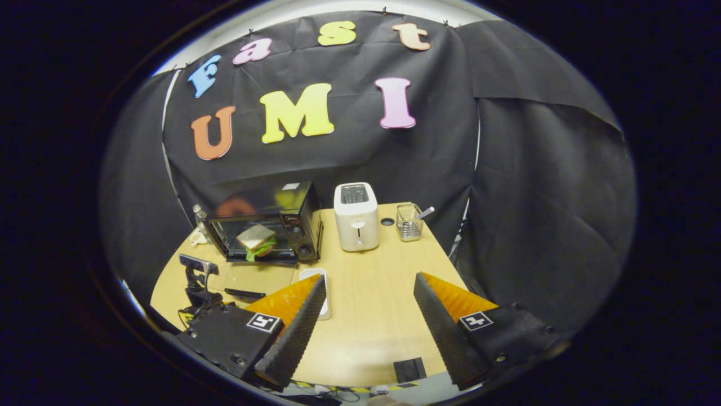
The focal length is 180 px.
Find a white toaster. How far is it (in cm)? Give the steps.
Position in the image: (354, 201)
Edge pixels: (335, 218), (377, 214)
Apparent size = √((377 − 335)² + (218 − 214)²) = 42 px
Real size ≈ 11.5 cm
Distance = focal length × real size / apparent size = 180 × 11.5 / 42 = 49.3 cm
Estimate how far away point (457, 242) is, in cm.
108.7
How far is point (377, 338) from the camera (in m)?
0.285
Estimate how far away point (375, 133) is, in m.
0.763
